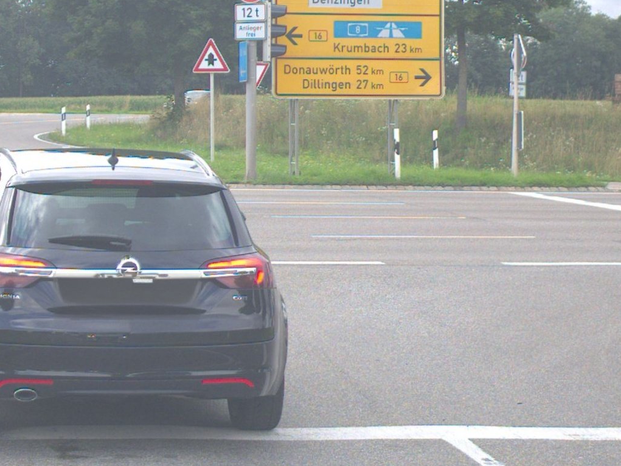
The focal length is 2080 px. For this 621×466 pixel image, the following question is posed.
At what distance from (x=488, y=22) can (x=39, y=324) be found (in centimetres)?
4860

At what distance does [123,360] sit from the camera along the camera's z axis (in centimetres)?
971

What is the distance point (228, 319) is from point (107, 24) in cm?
5899

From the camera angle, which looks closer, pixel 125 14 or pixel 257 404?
pixel 257 404

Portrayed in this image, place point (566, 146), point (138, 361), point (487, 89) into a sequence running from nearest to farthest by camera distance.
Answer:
1. point (138, 361)
2. point (566, 146)
3. point (487, 89)

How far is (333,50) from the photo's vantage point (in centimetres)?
4023

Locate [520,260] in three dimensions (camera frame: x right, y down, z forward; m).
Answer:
(2.38, 0.30, 23.74)

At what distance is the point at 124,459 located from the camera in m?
10.1

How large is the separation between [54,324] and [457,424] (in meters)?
2.78

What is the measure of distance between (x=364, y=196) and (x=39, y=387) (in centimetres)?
2596

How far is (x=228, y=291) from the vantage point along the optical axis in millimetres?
9968

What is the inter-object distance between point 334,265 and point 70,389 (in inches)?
518

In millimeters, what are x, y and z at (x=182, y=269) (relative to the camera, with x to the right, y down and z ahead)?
(-605, 170, 9859)

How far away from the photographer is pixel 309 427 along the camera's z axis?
1137 cm

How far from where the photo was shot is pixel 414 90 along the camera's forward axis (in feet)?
133

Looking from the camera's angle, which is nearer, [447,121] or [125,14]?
[447,121]

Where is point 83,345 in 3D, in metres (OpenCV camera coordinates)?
(-1.06, 0.53, 9.74)

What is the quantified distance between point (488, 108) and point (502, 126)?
181 centimetres

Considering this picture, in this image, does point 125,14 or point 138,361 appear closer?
point 138,361

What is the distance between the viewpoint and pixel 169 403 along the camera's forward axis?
9799 millimetres

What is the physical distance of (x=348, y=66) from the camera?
4029 cm

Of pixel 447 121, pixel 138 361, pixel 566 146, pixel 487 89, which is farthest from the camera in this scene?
pixel 487 89

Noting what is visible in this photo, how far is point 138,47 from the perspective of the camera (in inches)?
2714
